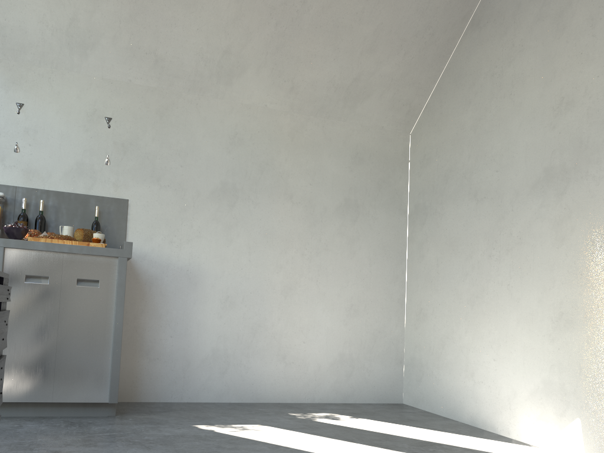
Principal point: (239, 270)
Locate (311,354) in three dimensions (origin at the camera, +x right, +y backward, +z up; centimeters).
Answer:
(58, -418, -68)

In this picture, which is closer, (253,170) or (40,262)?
(40,262)

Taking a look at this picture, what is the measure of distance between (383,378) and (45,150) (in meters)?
3.20

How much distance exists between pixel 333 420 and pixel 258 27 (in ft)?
9.30

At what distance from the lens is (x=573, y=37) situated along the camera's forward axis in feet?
10.1

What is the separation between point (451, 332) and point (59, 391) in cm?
282

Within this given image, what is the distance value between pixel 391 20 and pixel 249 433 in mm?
3143

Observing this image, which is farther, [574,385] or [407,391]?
[407,391]

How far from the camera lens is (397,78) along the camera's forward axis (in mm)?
4184

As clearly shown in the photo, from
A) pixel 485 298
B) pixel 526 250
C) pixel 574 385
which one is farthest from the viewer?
pixel 485 298

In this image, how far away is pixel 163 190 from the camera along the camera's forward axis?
12.8ft

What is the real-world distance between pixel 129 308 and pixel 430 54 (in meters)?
3.09

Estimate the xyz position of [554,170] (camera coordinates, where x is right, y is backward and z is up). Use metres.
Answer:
(1.93, -3.14, 0.61)

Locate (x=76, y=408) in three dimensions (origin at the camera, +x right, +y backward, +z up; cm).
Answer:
(-101, -318, -85)

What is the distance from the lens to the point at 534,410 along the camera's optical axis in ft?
10.3

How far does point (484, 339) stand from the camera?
358 centimetres

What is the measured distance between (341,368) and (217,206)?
166 centimetres

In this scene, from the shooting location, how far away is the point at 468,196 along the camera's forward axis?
12.6 ft

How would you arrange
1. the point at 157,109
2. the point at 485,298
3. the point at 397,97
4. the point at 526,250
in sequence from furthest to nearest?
the point at 397,97, the point at 157,109, the point at 485,298, the point at 526,250

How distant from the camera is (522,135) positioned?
3.39m

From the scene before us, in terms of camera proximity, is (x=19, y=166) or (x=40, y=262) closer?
(x=40, y=262)

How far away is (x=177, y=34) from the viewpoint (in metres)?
3.68

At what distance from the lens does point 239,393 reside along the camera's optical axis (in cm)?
399
